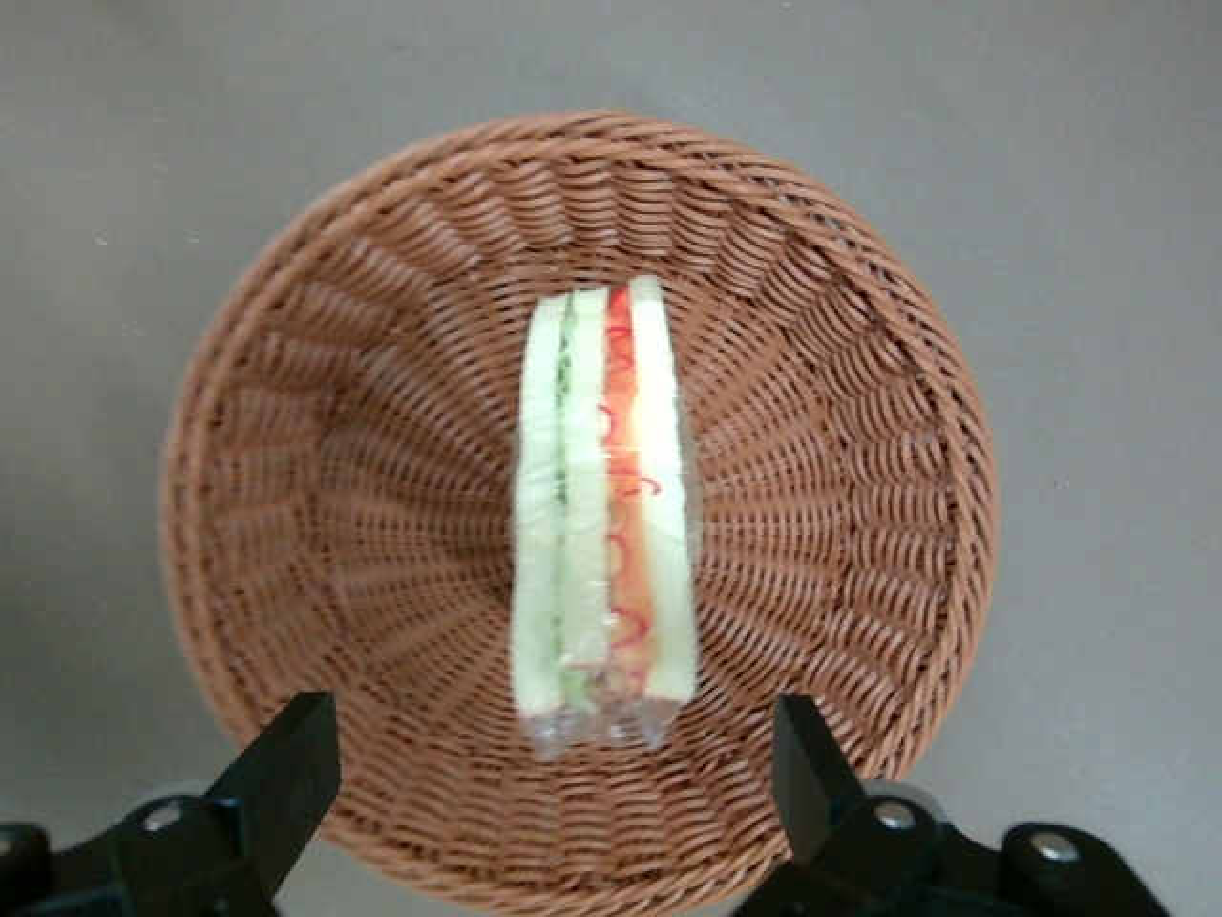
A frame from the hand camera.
The sandwich has a width of 52 millimeters.
In this photo, of the basket and the sandwich, the one closer to the camera is the sandwich.
